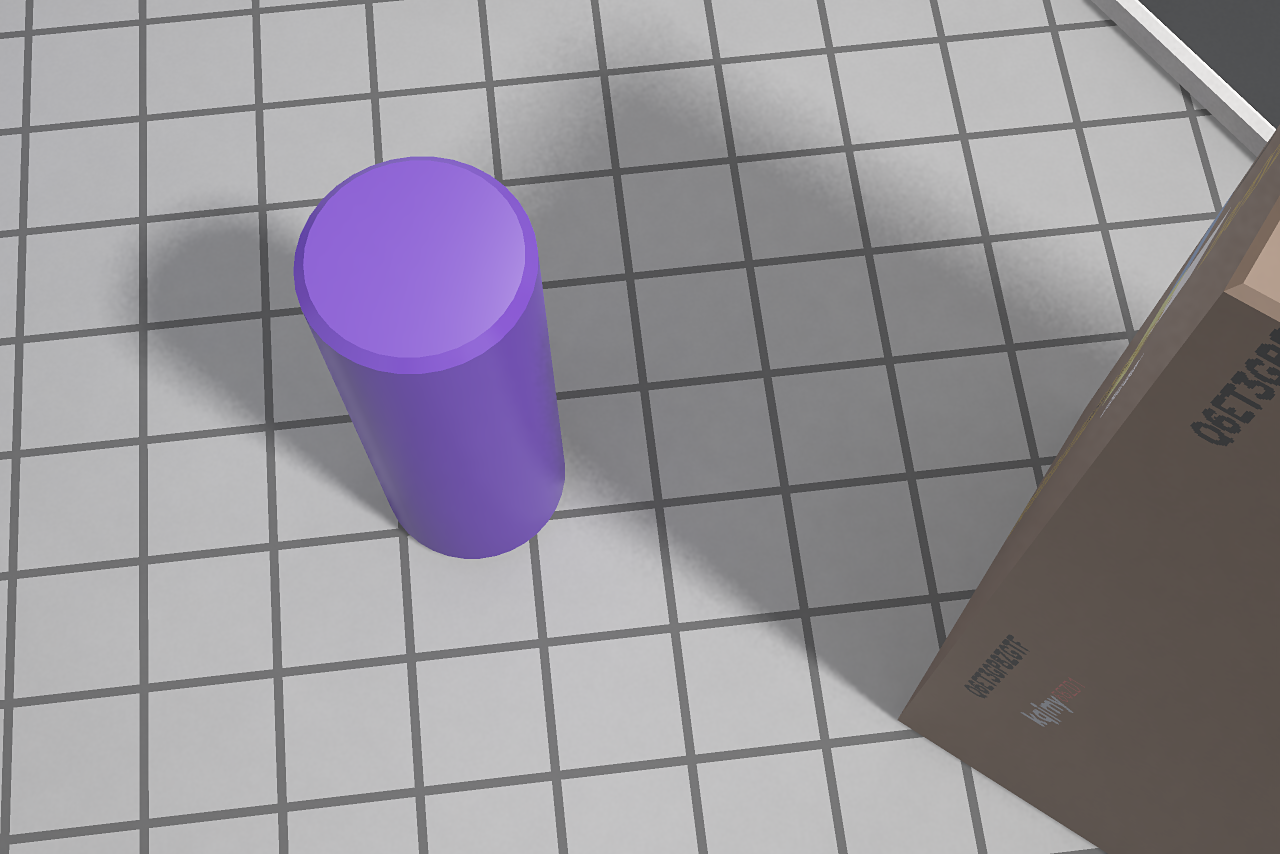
depth of the cylinder - 19 cm
the cylinder grasp width - 3 cm
